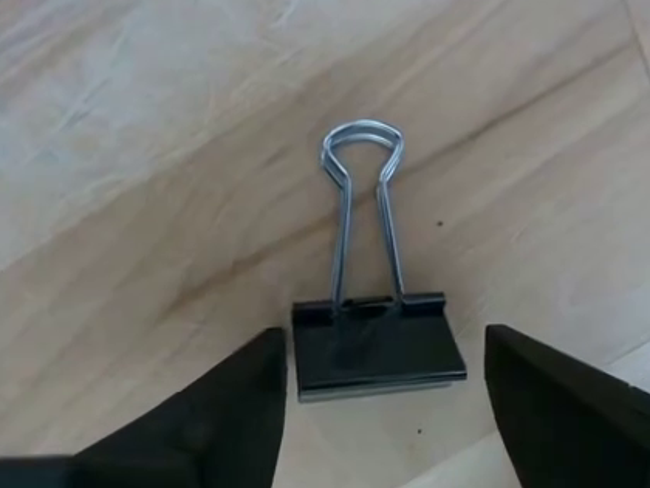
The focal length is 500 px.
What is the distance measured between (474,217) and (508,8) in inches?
1.62

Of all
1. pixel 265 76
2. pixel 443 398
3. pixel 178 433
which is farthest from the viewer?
pixel 443 398

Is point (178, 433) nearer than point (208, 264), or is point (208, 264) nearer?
point (178, 433)

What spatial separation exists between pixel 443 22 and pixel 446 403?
83mm

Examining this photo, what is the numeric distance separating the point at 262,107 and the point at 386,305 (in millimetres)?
47

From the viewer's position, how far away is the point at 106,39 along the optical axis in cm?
8.9

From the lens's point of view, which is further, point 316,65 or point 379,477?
point 379,477

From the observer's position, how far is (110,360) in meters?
0.104

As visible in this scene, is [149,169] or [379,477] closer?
[149,169]

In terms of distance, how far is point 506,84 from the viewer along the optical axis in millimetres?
100

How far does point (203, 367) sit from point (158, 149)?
0.151 ft

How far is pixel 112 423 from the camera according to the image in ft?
0.352

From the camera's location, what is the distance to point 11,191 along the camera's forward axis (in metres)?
0.093

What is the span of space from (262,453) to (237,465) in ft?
0.044

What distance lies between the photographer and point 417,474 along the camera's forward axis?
0.397 feet

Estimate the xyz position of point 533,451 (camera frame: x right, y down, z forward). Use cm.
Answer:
(3.5, 3.5, 8.3)

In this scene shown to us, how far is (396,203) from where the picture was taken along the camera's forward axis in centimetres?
10.3

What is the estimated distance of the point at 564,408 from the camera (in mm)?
73

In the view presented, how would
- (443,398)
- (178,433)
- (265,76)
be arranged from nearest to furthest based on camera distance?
(178,433) < (265,76) < (443,398)

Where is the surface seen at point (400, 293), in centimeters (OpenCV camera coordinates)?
(1.6, 1.1, 10.7)

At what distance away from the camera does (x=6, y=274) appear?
0.097 metres

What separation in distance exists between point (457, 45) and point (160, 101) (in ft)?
0.188

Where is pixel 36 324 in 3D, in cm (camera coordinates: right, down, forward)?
(-5.8, 1.6, 10.0)
